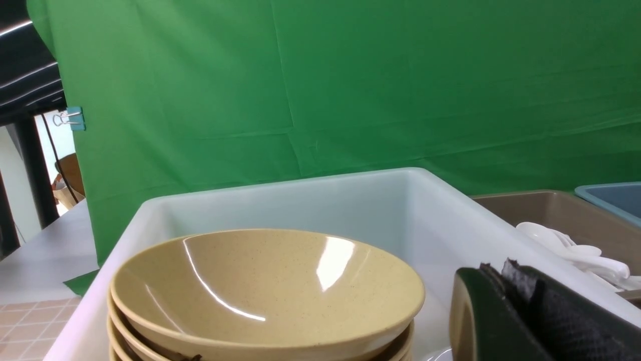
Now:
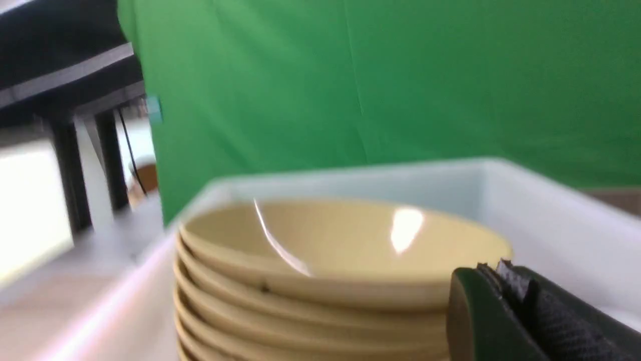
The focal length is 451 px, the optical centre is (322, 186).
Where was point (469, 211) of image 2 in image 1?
[396, 217]
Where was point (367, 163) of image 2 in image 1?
[299, 171]
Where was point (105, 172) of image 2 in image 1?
[27, 174]
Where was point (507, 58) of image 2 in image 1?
[428, 71]
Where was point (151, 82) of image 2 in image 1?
[71, 90]
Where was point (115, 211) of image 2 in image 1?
[40, 215]
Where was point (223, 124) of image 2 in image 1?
[151, 134]
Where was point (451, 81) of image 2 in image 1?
[378, 92]
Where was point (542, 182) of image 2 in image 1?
[456, 196]
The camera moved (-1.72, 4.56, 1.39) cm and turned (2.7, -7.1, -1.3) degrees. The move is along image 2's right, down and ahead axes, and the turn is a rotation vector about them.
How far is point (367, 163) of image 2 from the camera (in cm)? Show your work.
In image 1: (299, 171)
Lens distortion: small
Corrected for the turn = (299, 171) rotated by (-2.7, 7.1, 1.3) degrees = (355, 192)
Parallax in y = 192 - 163 = 29 px
Pixels from centre = 192 - 186 = 6 px
Depth = (focal length * move down - pixels from centre * move ahead) / parallax = (451 * 4.56 - 6 * 1.39) / 29 = (2056.56 - 8.34) / 29 = 2048.22 / 29 = 70.6 cm
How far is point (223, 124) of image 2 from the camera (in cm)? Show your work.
In image 1: (151, 134)
Lens distortion: small
Corrected for the turn = (151, 134) rotated by (-2.7, 7.1, 1.3) degrees = (214, 154)
Parallax in y = 154 - 124 = 30 px
Pixels from centre = 154 - 186 = -32 px
Depth = (focal length * move down - pixels from centre * move ahead) / parallax = (451 * 4.56 - (-32) * 1.39) / 30 = (2056.56 - (-44.48)) / 30 = 2101.04 / 30 = 70.0 cm
